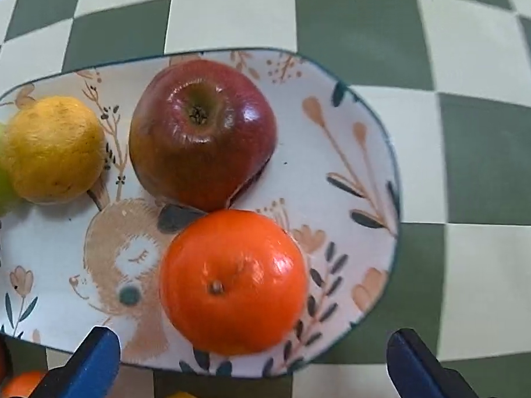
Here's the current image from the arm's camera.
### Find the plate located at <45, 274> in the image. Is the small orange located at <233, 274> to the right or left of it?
Right.

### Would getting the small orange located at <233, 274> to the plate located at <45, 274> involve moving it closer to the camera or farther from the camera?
Farther.

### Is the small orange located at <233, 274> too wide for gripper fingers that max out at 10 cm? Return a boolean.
False

